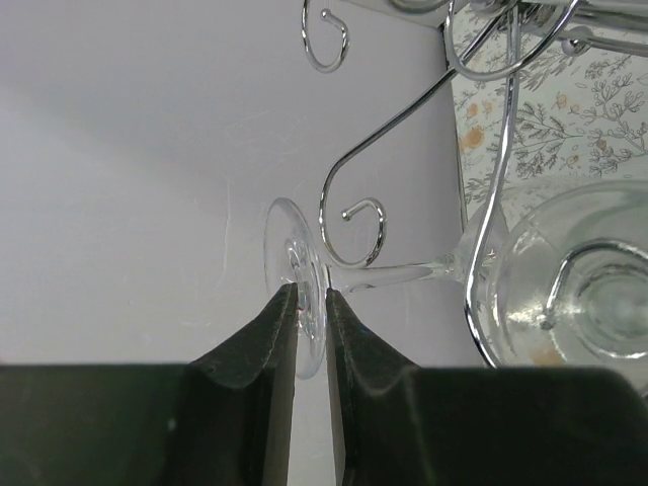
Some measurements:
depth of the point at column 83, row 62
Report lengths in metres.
0.398 m
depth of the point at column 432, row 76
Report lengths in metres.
0.605 m
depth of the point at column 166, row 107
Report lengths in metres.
0.432 m
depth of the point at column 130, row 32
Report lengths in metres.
0.420 m
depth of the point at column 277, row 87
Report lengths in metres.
0.493 m
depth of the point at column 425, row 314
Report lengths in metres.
0.550 m
